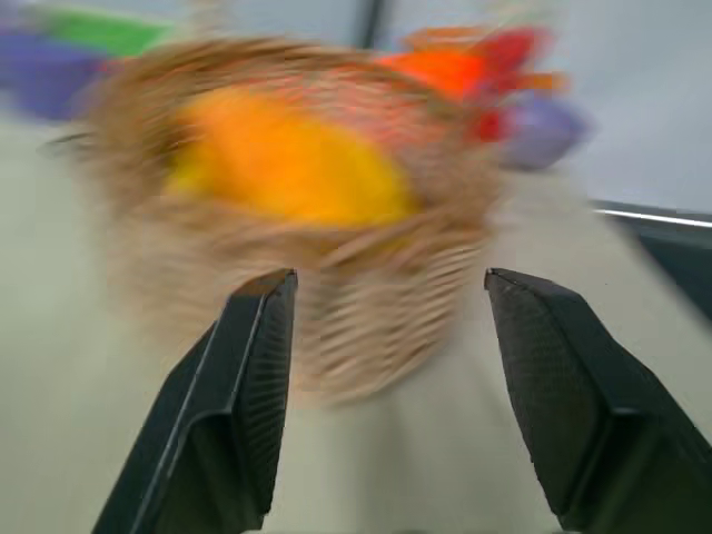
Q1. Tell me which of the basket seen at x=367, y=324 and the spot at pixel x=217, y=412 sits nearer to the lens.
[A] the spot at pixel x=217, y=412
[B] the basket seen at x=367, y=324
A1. [A] the spot at pixel x=217, y=412

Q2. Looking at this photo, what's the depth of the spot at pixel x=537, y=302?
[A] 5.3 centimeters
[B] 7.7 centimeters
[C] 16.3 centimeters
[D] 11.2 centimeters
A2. [B] 7.7 centimeters

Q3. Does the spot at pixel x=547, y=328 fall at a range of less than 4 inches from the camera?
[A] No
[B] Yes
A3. [B] Yes

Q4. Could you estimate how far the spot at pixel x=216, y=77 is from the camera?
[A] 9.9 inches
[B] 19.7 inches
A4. [A] 9.9 inches

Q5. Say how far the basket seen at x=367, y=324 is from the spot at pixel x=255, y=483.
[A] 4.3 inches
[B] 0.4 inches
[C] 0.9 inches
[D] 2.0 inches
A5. [A] 4.3 inches

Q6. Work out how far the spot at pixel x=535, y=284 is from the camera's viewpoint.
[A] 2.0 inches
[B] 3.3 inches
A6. [B] 3.3 inches

